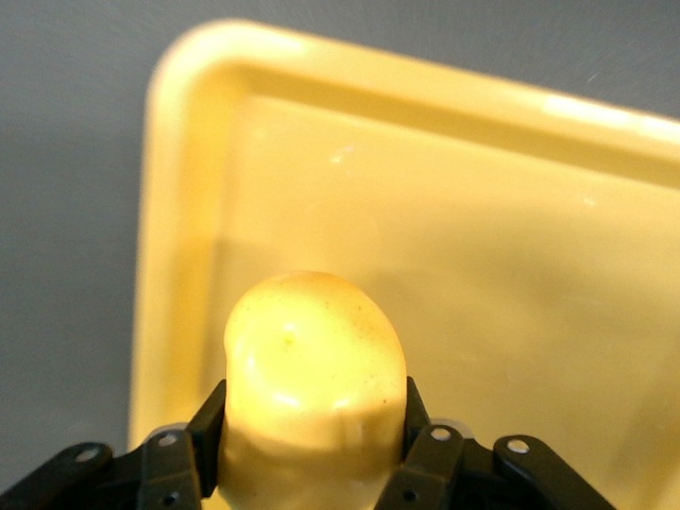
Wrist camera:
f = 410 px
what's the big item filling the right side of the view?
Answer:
a yellow tray with a raised rim
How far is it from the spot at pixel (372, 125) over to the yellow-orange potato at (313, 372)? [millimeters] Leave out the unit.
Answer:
116
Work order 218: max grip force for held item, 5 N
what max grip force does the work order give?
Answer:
The work order gives a max grip force of 5 N.
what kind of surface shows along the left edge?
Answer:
plain grey surface
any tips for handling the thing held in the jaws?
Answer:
Use a light but steady grip, since it's smooth and rounded and could slip out.
